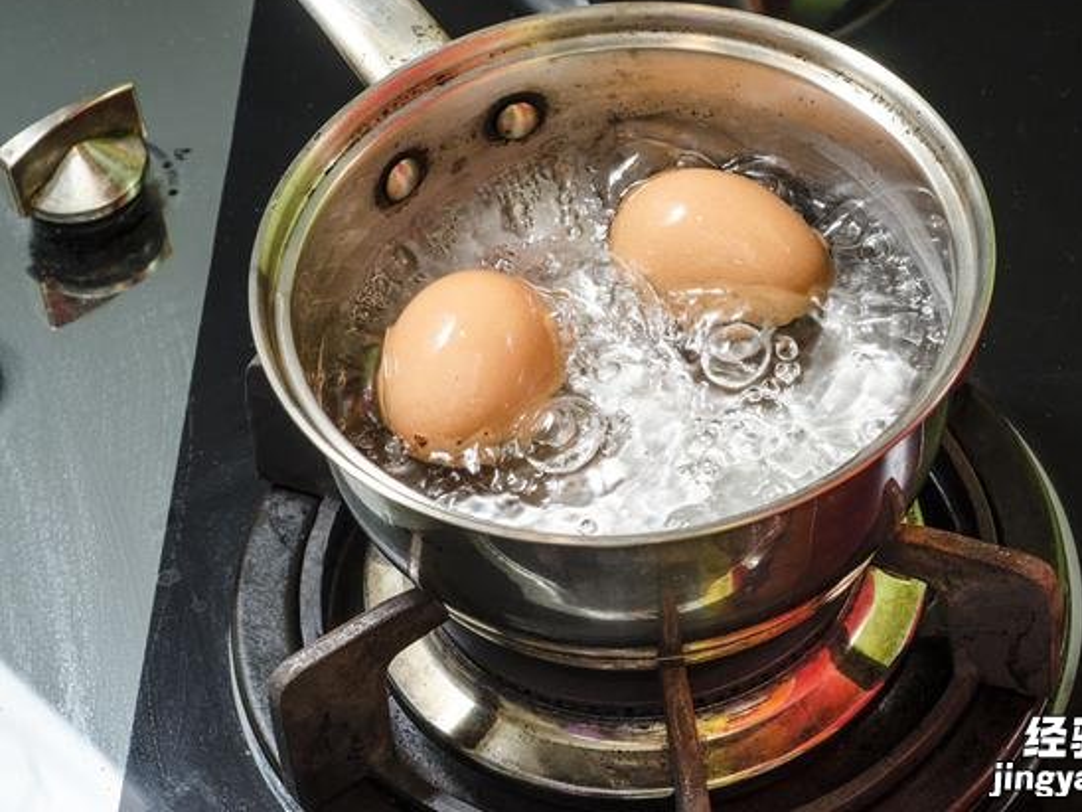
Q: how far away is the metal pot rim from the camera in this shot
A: 578 millimeters
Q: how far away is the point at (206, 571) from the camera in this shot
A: 609 millimeters
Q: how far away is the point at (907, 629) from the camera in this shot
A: 580 millimeters
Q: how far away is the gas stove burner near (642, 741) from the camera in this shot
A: 565 millimeters
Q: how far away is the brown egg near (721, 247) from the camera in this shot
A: 585 millimeters
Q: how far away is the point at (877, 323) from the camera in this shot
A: 599 millimeters
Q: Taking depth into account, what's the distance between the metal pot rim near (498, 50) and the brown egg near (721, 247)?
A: 74 millimeters
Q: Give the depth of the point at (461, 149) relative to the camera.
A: 600 millimeters
